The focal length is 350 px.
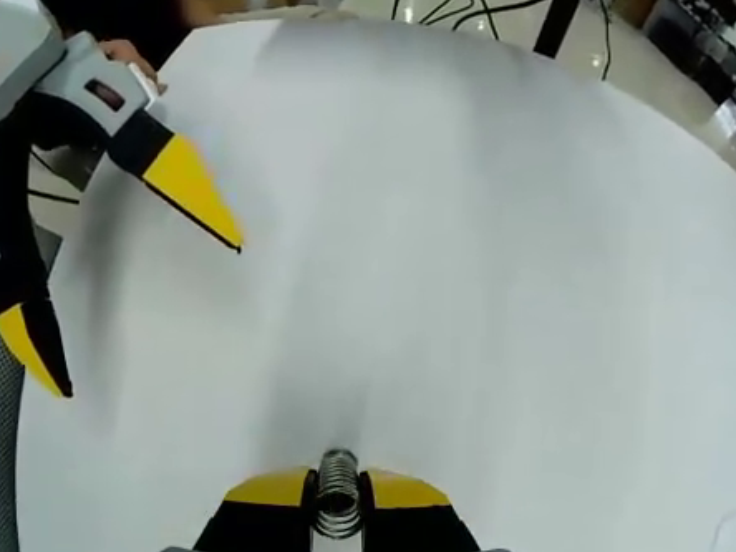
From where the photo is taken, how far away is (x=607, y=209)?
217mm

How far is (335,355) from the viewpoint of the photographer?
167 millimetres

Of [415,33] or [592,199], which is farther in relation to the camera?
[415,33]

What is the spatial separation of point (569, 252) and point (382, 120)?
151 mm

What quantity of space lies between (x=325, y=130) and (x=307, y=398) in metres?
0.171

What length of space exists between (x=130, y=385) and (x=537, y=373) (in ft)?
0.729

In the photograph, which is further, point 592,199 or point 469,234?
point 592,199

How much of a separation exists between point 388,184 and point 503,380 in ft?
0.419

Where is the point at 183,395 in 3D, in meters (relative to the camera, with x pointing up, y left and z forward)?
(-0.059, 0.094, 0.153)

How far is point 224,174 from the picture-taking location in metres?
0.206

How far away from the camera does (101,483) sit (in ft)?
0.420

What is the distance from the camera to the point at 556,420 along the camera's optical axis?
159 mm

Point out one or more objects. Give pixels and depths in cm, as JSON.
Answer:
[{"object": "small grey coil spring", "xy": [338, 494], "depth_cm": 9.2}]

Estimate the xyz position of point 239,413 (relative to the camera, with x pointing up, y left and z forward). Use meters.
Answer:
(-0.066, 0.062, 0.152)

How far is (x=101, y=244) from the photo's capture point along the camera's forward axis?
185mm

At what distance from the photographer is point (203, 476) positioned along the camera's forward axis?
0.453 ft

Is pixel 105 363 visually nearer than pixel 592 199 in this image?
Yes

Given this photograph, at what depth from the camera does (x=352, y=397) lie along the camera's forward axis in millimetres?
159
